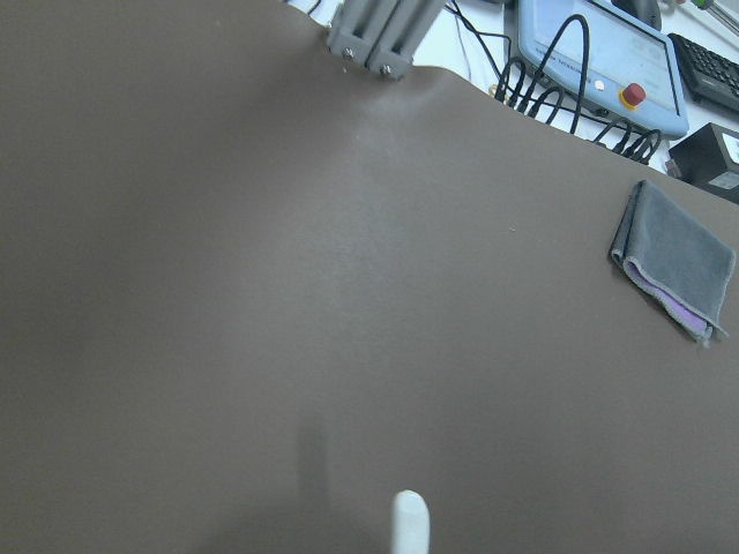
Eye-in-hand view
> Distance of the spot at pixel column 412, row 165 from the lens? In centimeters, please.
The spot at pixel column 412, row 165 sits about 42.1 centimeters away.
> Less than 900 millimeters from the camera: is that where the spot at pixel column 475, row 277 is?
Yep.
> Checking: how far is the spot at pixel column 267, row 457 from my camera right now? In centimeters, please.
Around 29.4 centimeters.
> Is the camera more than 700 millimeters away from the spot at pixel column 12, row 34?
Nope.
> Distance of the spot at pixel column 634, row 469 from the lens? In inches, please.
15.7 inches, roughly.
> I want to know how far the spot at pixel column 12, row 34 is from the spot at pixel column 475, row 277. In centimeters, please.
My estimate is 34.1 centimeters.
